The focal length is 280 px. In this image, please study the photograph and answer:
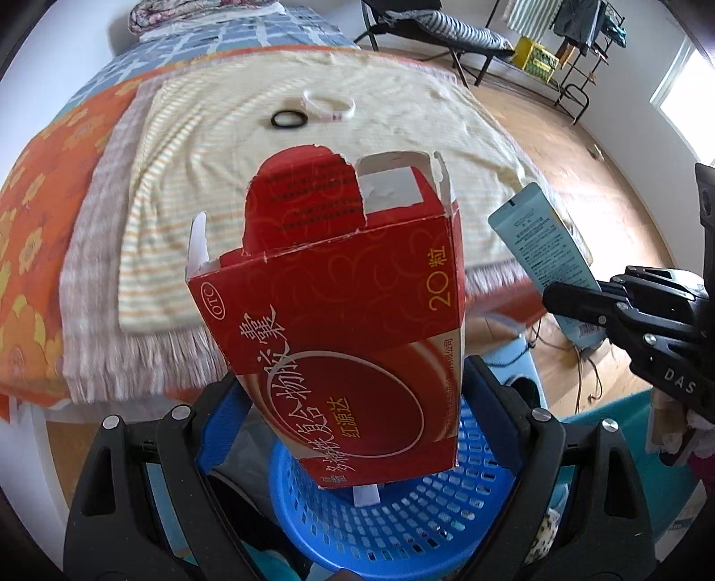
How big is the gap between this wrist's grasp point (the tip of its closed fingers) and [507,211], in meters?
0.11

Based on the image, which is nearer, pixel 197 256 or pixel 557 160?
pixel 197 256

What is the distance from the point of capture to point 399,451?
3.99 inches

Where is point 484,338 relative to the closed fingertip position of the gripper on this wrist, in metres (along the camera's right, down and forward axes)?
(0.280, 0.090, 0.431)

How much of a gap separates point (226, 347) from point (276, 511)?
0.19m

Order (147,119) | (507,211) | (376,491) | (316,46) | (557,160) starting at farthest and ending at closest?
1. (557,160)
2. (316,46)
3. (376,491)
4. (147,119)
5. (507,211)

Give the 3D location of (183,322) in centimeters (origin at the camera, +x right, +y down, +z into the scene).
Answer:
(-12.2, 2.8, 16.3)

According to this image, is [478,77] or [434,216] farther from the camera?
[478,77]

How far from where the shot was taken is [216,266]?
6.9cm

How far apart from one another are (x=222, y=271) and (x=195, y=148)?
25.4 cm

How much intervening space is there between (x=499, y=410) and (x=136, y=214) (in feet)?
0.93

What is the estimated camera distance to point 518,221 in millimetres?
130

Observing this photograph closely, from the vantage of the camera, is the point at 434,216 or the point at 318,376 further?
the point at 318,376

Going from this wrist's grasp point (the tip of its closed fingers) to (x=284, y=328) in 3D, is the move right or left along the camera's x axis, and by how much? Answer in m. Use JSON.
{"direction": "left", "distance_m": 0.020}

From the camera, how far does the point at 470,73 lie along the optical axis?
1394 mm

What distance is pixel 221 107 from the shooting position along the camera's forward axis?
0.872ft

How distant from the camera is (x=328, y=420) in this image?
0.09 m

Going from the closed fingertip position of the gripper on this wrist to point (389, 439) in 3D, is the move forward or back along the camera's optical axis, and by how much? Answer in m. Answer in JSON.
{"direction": "back", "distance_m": 0.033}

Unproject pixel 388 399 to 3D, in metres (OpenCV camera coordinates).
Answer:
(0.010, 0.040, 0.087)

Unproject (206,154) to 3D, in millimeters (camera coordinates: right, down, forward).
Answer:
(-155, -130, 229)

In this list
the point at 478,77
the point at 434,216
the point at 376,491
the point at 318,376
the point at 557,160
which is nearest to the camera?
the point at 434,216

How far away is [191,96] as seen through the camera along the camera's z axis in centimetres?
27.2

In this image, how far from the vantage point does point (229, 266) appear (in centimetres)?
6.7

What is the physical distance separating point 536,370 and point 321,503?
564 mm

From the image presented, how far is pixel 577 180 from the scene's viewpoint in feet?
3.69

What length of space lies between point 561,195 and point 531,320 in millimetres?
910

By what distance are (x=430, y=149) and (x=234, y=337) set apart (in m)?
0.32
